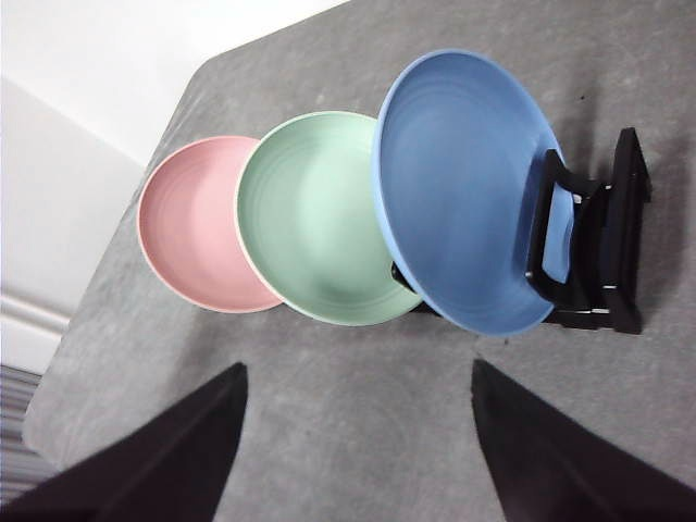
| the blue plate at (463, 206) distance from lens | 36.1 centimeters |
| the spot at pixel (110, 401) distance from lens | 67.6 centimeters |
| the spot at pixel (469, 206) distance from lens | 36.4 centimeters |
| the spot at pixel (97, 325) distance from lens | 79.1 centimeters |
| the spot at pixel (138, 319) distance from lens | 73.0 centimeters |
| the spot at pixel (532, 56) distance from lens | 51.0 centimeters |
